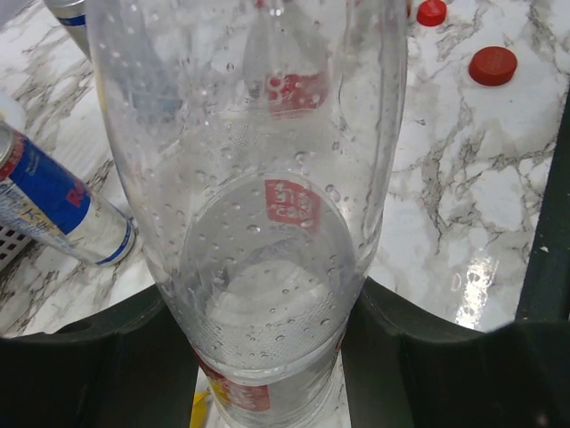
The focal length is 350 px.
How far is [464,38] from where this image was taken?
35.5cm

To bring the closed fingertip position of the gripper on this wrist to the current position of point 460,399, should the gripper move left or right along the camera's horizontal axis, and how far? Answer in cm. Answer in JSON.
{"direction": "right", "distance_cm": 3.0}

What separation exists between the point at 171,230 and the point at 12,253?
0.326 metres

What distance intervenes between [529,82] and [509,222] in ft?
0.490

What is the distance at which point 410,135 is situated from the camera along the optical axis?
314 millimetres

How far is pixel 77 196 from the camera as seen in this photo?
0.786 feet

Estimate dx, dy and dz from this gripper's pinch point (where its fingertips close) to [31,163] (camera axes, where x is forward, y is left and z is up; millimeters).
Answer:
(55, 145, 51)

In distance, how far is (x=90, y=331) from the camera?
7.2 centimetres

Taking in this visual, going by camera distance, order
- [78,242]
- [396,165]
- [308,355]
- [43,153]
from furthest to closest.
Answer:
[396,165] > [78,242] > [43,153] > [308,355]

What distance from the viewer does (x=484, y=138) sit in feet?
0.991

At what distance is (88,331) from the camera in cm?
7.2

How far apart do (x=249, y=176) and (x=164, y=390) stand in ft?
0.213

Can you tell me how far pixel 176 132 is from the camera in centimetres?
6.1

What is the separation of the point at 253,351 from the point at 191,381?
4.1cm

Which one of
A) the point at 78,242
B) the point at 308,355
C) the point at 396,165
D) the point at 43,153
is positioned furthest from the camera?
the point at 396,165

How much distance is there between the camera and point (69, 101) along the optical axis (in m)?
0.405

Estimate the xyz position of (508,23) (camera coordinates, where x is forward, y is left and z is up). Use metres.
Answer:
(0.355, -0.228, 0.200)

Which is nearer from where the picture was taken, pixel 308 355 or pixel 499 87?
pixel 308 355

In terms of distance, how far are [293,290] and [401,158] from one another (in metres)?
0.256

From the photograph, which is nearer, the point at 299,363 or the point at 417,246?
the point at 299,363

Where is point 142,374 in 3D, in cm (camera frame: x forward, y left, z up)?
(7.8, 3.3, -3.5)

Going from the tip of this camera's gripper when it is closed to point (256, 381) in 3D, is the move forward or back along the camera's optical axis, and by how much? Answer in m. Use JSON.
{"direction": "back", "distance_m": 0.051}

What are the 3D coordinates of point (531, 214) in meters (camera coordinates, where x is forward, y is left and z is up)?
(0.267, -0.189, 0.003)

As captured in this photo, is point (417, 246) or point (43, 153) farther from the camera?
point (417, 246)

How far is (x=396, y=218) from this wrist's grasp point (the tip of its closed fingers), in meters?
0.165

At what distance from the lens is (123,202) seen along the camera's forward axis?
329 mm

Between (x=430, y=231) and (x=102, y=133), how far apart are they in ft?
1.127
